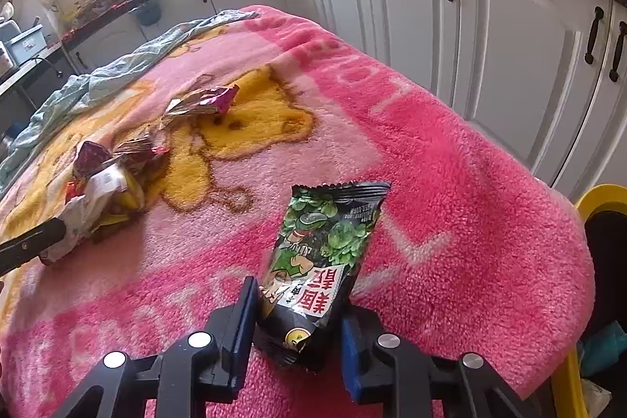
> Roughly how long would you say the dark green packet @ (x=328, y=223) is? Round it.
8 cm.
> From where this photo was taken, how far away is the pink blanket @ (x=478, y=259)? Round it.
11 cm.
